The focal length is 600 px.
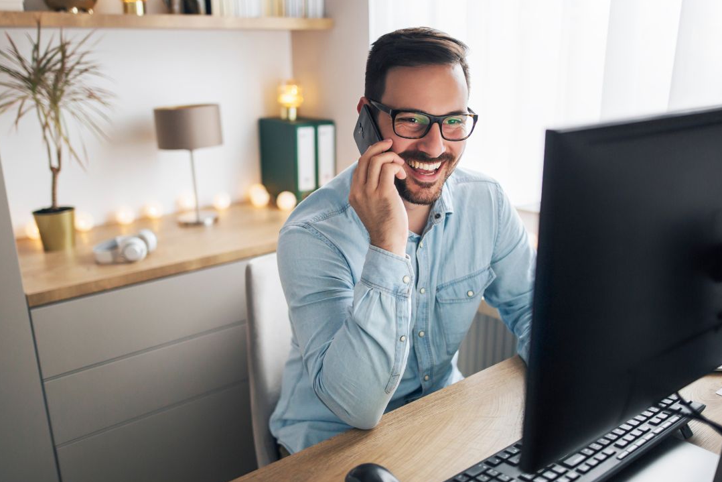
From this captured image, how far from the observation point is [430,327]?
50.7 inches

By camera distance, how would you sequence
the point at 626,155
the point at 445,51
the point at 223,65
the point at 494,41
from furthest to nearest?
the point at 223,65, the point at 494,41, the point at 445,51, the point at 626,155

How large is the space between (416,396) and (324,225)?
431mm

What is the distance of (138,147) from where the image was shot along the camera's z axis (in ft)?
7.92

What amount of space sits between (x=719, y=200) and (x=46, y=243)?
6.59 ft

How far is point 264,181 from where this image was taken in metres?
2.75

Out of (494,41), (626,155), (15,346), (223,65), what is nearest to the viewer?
(626,155)

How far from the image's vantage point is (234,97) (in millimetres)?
2614

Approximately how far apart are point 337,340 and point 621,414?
1.64 feet

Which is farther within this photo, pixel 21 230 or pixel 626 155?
pixel 21 230

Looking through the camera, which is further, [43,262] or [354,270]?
[43,262]

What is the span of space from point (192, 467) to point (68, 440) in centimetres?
45

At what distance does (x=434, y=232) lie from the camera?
130 cm

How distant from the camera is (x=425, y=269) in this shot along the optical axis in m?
1.28

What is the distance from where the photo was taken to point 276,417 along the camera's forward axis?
4.19 ft

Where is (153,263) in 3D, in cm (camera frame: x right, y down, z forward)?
(-66, 7, 191)

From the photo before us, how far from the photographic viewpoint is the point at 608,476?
0.81 meters

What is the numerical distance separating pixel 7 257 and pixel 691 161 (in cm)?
161

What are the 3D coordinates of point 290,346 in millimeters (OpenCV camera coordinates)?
(-163, 243, 1391)

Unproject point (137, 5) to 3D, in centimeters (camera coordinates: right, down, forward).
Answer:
(-81, -85, 216)

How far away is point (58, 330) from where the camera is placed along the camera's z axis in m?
1.74

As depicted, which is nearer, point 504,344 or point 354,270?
point 354,270

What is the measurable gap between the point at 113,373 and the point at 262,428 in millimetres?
775
